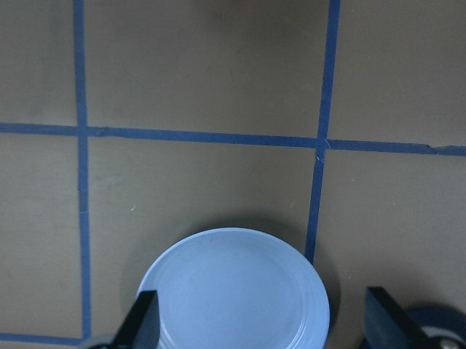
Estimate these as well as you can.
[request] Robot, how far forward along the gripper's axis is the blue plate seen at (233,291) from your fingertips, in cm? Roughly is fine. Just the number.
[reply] 19
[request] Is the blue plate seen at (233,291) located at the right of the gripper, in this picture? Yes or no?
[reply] No
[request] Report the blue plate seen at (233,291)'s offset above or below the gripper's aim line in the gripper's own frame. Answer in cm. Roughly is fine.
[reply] 9 down
